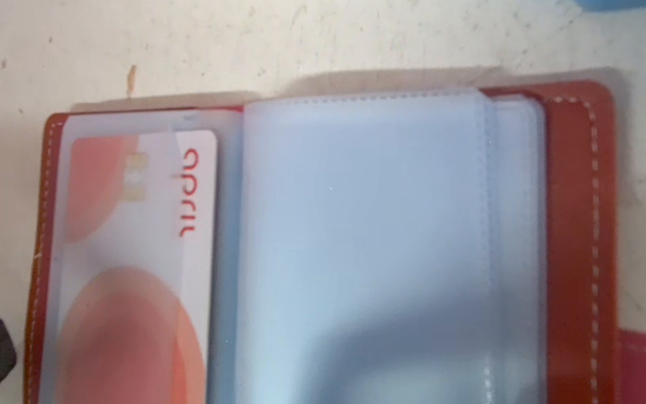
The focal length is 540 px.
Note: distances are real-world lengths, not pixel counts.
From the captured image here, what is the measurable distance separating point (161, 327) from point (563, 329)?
0.091 metres

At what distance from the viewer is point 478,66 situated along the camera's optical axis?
10.8cm

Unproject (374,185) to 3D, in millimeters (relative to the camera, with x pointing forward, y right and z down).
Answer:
(104, 10, -3)

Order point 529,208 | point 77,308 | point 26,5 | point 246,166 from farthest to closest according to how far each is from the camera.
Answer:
point 26,5, point 77,308, point 246,166, point 529,208

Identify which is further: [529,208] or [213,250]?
[213,250]

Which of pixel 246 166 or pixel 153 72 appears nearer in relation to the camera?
pixel 246 166

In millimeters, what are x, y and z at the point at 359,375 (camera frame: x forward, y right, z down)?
(107, 7, 30)

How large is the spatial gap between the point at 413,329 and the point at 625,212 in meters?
0.044

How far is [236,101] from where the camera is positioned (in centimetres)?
14.1

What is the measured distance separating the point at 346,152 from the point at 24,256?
128 mm

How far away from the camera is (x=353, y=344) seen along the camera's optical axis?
0.352 ft

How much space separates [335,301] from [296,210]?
0.063 ft

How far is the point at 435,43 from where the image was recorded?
112 mm

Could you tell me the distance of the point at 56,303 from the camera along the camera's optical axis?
15.7cm

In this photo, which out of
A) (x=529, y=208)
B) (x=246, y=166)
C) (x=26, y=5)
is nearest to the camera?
(x=529, y=208)

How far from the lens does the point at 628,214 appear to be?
93 millimetres

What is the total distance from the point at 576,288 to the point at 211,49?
0.345ft

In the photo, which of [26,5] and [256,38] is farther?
[26,5]

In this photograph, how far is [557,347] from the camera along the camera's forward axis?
9.4 cm

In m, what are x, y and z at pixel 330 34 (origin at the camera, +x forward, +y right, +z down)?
(0.126, 0.002, -0.038)

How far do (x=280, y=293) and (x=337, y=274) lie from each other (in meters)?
0.014

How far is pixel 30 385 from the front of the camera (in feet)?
0.538

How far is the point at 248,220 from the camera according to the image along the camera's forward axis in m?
0.122
